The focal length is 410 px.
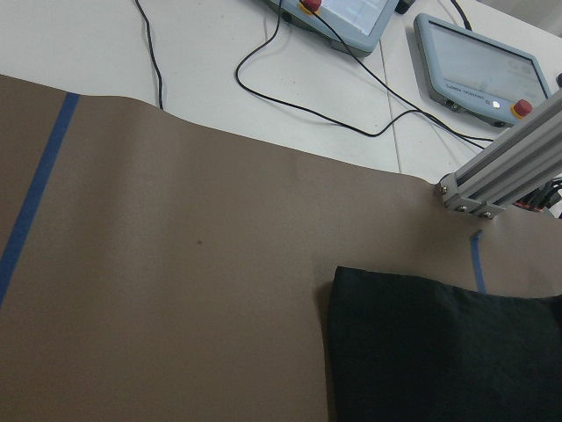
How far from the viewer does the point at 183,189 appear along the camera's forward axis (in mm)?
335

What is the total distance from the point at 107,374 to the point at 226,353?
0.077 meters

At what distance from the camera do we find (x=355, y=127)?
609 mm

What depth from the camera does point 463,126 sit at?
70.3 cm

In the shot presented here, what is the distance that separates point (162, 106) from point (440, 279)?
370 mm

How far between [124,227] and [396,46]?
640 millimetres

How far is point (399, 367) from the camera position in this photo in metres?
0.324

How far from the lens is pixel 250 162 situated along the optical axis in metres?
0.373

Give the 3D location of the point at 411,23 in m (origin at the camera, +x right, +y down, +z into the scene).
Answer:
(0.258, -0.377, 0.809)

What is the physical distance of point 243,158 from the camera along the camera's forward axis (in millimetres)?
372

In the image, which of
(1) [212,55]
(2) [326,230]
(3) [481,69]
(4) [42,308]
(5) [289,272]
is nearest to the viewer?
(4) [42,308]

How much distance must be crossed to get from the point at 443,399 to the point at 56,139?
14.45 inches

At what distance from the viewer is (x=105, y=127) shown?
337 mm

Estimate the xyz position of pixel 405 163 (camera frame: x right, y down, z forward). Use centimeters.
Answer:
(18.4, -7.5, 60.9)

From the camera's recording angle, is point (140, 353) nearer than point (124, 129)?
Yes

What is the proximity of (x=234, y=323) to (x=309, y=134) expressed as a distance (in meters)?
0.338

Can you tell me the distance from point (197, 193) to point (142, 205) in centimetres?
4.5

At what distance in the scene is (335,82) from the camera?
2.102ft

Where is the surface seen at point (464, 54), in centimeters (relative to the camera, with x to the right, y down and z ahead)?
(34.6, -30.1, 76.9)

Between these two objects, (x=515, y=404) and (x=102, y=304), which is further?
(x=515, y=404)

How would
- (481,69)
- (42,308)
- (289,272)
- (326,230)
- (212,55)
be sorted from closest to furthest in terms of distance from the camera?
(42,308) → (289,272) → (326,230) → (212,55) → (481,69)

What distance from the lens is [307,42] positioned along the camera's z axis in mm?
662

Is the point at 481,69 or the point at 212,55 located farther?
the point at 481,69
